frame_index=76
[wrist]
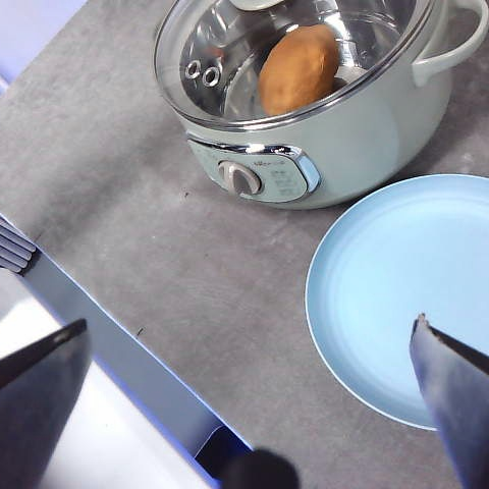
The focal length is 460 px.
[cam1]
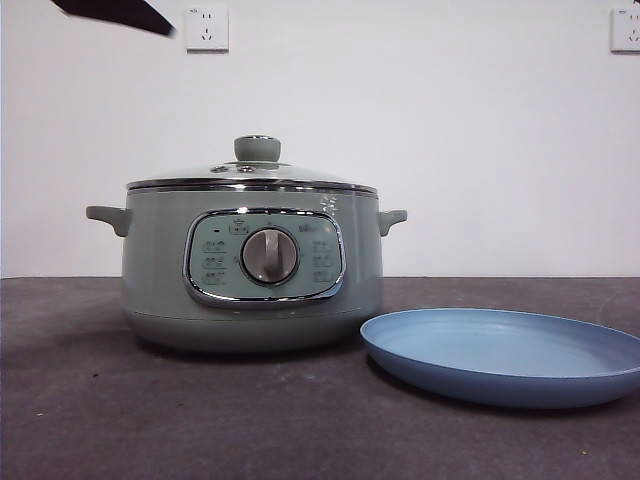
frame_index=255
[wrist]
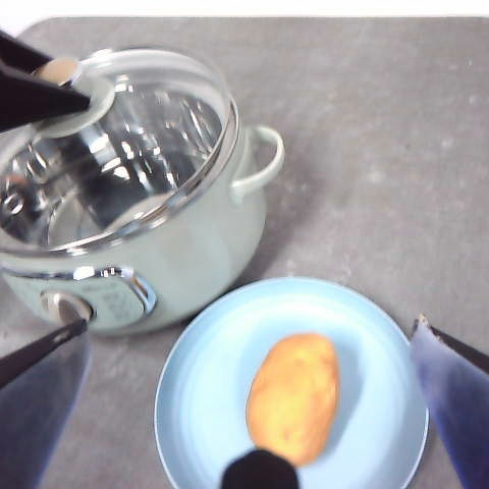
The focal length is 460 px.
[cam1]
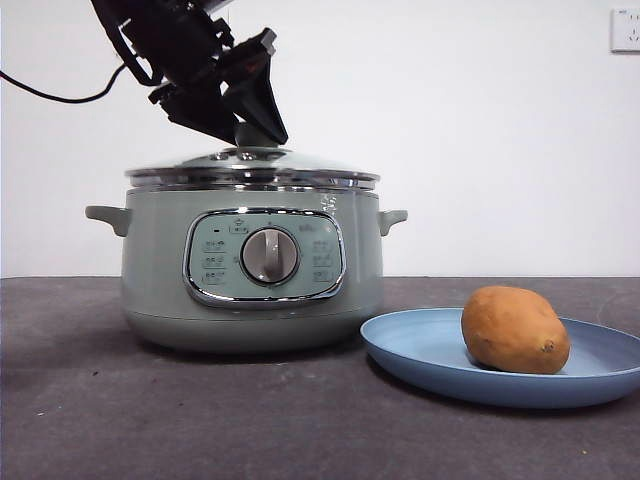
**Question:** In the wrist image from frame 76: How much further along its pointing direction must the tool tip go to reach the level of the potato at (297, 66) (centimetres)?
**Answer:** 30.7

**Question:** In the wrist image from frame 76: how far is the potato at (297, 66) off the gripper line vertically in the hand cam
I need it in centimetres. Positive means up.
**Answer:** 7.1

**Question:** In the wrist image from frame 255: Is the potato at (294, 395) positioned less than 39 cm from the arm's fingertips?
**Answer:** Yes

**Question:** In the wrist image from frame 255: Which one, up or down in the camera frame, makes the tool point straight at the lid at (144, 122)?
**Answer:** up

